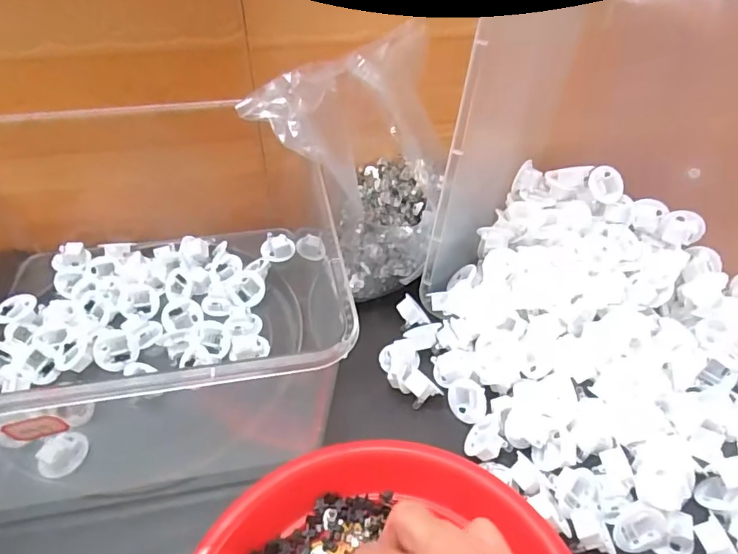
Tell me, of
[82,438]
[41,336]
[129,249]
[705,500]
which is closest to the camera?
[705,500]

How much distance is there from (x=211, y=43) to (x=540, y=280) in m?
0.343

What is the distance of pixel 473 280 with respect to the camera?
0.454m

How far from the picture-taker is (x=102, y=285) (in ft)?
1.533

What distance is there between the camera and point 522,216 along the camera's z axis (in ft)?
1.501

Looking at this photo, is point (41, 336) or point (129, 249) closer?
point (41, 336)

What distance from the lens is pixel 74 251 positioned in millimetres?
492

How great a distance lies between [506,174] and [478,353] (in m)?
0.166

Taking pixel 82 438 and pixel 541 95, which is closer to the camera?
pixel 82 438

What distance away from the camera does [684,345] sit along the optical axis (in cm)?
41.9

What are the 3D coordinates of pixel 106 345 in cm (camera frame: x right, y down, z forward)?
(-21.4, 5.6, 42.3)

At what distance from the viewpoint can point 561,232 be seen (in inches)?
17.86

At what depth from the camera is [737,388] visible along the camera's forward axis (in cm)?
40.5

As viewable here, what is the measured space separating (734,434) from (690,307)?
4.57 inches

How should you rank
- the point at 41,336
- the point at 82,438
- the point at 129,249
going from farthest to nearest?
1. the point at 129,249
2. the point at 41,336
3. the point at 82,438

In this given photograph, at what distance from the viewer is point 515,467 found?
0.353 metres

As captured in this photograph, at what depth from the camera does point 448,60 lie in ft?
1.438

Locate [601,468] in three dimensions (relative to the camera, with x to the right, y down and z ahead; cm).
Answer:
(15.7, 12.9, 35.1)

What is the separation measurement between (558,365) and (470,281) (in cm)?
10.2

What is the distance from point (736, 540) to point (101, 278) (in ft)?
1.709

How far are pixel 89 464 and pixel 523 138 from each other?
43.1 cm

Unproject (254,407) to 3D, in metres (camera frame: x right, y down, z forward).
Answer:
(-0.088, 0.100, 0.399)

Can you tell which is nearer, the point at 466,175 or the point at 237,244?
the point at 466,175
